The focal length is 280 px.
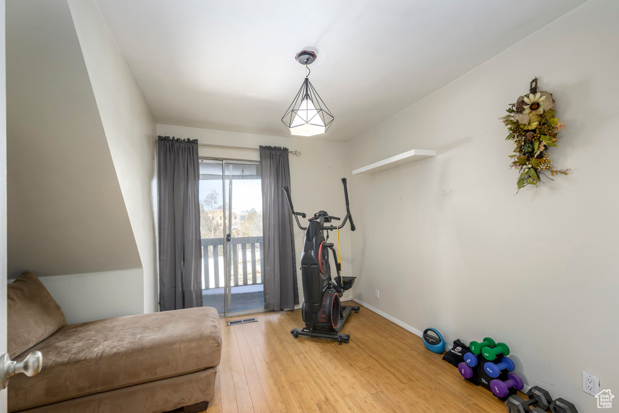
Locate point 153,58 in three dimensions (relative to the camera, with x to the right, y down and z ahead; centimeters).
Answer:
(-120, -113, 214)

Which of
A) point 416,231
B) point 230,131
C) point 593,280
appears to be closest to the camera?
point 593,280

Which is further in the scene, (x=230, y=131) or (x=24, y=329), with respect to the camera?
(x=230, y=131)

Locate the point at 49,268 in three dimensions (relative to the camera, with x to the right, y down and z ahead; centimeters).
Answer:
(-214, 51, 229)

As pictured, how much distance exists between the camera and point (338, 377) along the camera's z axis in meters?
2.28

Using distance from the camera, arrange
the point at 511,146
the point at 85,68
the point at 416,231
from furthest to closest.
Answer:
the point at 416,231, the point at 511,146, the point at 85,68

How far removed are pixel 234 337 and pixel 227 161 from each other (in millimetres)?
2239

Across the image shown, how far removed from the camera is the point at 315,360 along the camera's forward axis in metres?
2.56

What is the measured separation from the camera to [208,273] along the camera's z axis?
12.1ft

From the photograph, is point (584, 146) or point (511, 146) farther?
point (511, 146)

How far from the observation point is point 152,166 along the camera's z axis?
3.25m

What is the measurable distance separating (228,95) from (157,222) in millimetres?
1756

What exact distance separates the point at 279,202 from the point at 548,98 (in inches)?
117

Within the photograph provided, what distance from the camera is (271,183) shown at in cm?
392

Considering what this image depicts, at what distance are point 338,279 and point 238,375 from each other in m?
1.60

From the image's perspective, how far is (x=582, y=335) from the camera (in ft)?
5.70

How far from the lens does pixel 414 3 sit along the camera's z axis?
1643 mm

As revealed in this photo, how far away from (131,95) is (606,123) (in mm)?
3305

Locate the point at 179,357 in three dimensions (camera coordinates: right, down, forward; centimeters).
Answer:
(-85, 99, 184)

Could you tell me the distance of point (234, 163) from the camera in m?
3.91

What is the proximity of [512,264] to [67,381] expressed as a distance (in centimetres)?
305

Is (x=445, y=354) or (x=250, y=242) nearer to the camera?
(x=445, y=354)

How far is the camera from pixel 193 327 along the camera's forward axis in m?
2.06
